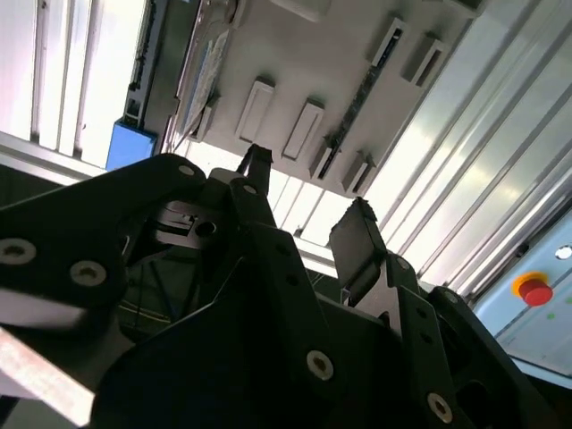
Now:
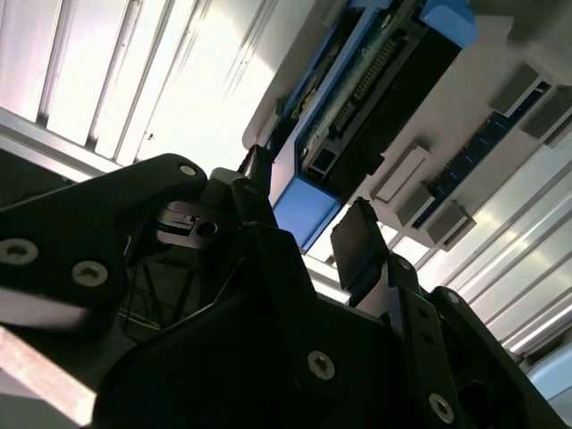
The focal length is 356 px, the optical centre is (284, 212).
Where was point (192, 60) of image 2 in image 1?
[101, 54]
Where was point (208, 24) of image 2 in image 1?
[106, 21]
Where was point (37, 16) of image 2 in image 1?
out of view
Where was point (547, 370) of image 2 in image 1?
[490, 303]
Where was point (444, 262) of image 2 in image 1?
hidden
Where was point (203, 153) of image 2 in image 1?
hidden
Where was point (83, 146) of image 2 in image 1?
[29, 142]
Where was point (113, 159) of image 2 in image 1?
[57, 150]
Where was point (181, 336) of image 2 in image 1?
on the gripper
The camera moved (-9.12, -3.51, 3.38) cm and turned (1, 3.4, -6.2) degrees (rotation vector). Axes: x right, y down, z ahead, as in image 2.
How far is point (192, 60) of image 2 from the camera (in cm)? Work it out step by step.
Match in image 1: (101, 54)
Lens distortion: small
Without the rotation = (101, 54) rotated by (-1, -3.4, 6.2) degrees = (94, 36)
Parallax in x = 94 − 192 = -98 px
Pixels from centre = 94 − 284 = -190 px
Depth = (focal length × move right − pixels from centre × move ahead) / parallax = (356 × (-9.12) − (-190) × 3.38) / (-98) = (-3246.72 − (-642.2)) / (-98) = -2604.52 / (-98) = 26.6 cm
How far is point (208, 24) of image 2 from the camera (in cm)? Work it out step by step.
Match in image 1: (106, 21)
Lens distortion: small
Without the rotation = (106, 21) rotated by (-1, -3.4, 6.2) degrees = (103, 4)
Parallax in x = 103 − 208 = -105 px
Pixels from centre = 103 − 284 = -181 px
Depth = (focal length × move right − pixels from centre × move ahead) / parallax = (356 × (-9.12) − (-181) × 3.38) / (-105) = (-3246.72 − (-611.78)) / (-105) = -2634.94 / (-105) = 25.1 cm
